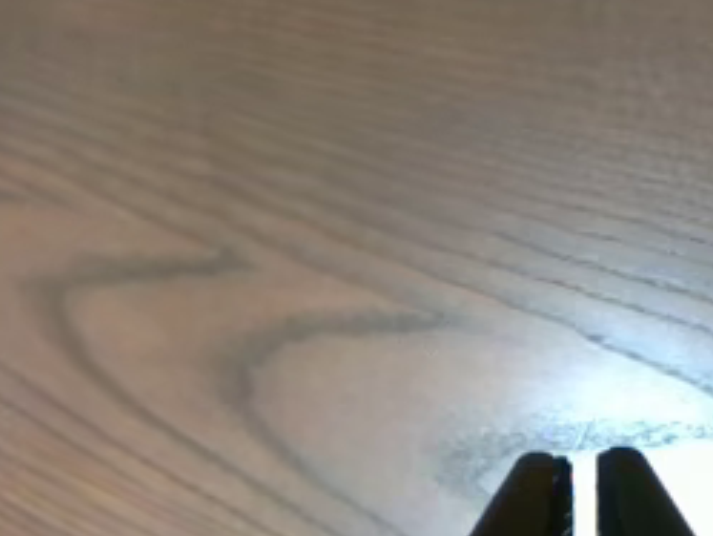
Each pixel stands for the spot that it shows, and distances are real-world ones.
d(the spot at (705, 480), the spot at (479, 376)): 7.6cm
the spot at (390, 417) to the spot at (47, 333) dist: 16.4cm
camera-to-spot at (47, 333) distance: 41.0cm
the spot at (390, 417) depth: 31.5cm
